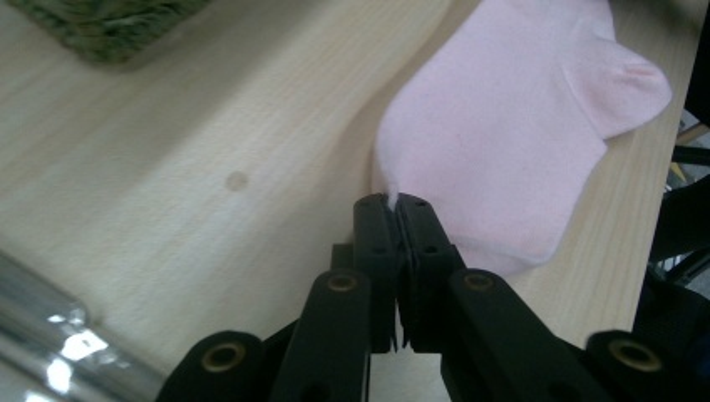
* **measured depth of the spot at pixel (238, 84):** 11.7 cm.
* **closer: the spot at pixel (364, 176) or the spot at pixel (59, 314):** The spot at pixel (59, 314).
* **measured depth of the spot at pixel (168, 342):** 9.0 cm.
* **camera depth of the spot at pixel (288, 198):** 11.1 cm.
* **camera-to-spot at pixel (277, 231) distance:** 10.7 cm.
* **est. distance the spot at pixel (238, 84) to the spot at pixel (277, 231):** 5.0 cm.
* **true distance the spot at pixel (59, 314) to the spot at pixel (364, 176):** 8.8 cm.
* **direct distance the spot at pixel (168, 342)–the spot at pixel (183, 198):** 3.8 cm.
